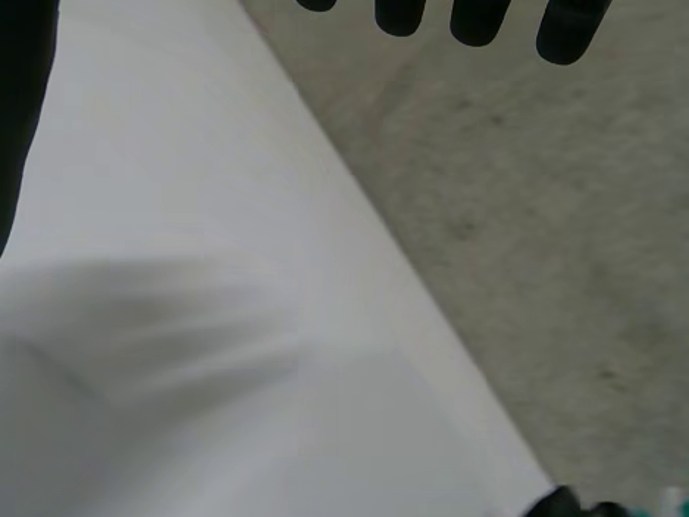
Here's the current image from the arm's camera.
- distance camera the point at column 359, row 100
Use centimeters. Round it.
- approximately 69 cm
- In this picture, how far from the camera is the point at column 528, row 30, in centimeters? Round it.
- approximately 62 cm
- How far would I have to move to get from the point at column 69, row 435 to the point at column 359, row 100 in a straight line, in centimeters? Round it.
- approximately 57 cm
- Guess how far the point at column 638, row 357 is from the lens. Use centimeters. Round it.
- approximately 59 cm
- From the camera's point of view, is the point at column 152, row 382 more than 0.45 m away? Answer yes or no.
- no
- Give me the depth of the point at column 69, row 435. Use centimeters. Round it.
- approximately 19 cm
